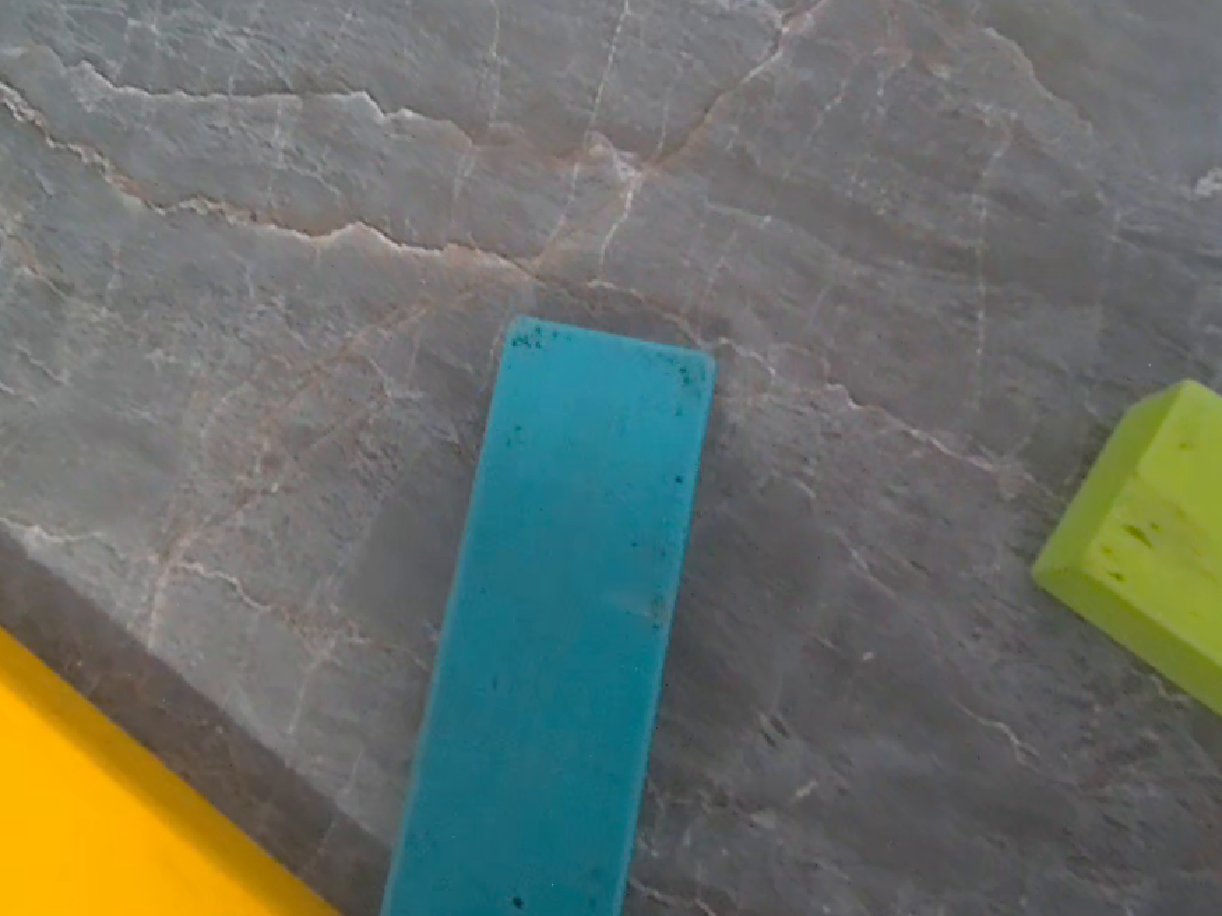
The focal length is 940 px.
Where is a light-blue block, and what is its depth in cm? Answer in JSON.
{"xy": [539, 718], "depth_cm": 12.1}
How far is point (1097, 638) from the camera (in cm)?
13.2
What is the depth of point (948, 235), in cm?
14.5
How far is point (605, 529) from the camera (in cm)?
12.5
